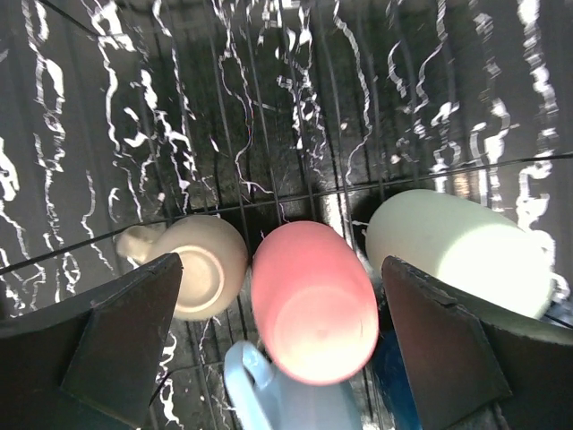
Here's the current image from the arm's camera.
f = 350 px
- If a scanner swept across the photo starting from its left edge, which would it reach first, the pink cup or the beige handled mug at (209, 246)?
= the beige handled mug
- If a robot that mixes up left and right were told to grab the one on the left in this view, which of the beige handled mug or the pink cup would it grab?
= the pink cup
